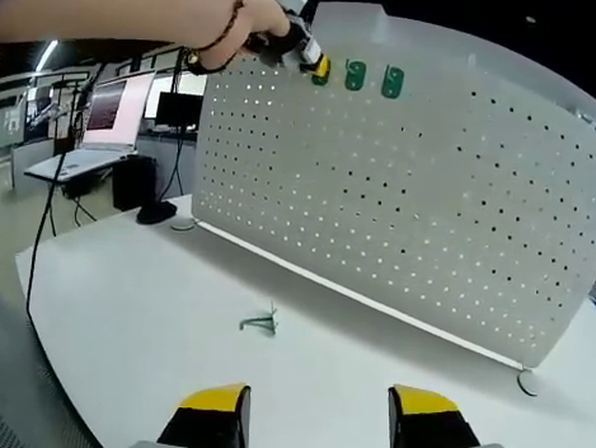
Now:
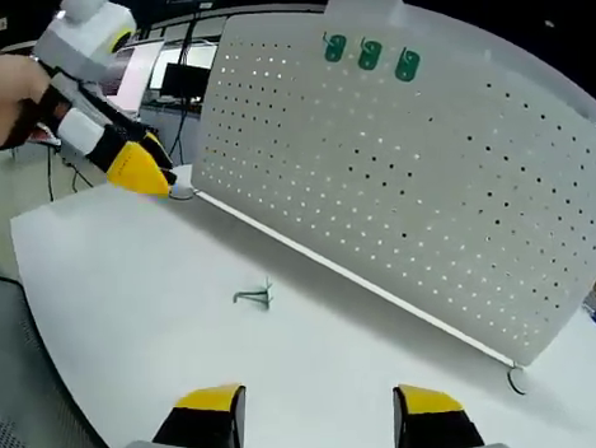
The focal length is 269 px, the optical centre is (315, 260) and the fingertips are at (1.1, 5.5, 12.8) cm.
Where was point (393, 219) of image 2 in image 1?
[391, 237]
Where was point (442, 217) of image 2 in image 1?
[439, 229]
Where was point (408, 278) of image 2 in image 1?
[410, 293]
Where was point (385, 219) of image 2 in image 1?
[384, 237]
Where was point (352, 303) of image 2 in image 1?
[357, 323]
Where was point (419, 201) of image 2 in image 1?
[416, 216]
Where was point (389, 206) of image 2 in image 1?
[386, 224]
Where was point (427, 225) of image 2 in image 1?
[425, 239]
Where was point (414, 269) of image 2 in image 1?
[416, 283]
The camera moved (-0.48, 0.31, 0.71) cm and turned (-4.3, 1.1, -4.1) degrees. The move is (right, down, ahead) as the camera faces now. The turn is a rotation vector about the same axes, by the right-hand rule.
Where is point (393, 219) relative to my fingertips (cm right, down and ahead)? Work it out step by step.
In image 1: (391, 237)
Lens distortion: small
With the camera's turn undone = (391, 237) rotated by (4.3, -1.1, 4.1) degrees = (388, 222)
Parallax in x = 388 - 393 = -5 px, too small to triangulate
Depth ≈ 34.4 cm
Right of the camera ≈ 10.3 cm
Down from the camera ≈ -5.5 cm
Offset = (right, down, depth) - fingertips = (10.3, -5.5, 34.4) - (1.1, 5.5, 12.8) = (9.2, -11.0, 21.6) cm
If I closed now, would that point be between the fingertips? no
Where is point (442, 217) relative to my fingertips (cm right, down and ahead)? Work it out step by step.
In image 1: (439, 229)
Lens distortion: too large to triangulate
Depth ≈ 31.1 cm
Right of the camera ≈ 16.1 cm
Down from the camera ≈ -5.6 cm
Offset = (right, down, depth) - fingertips = (16.1, -5.6, 31.1) - (1.1, 5.5, 12.8) = (15.0, -11.1, 18.3) cm
If I closed now, would that point be between the fingertips? no
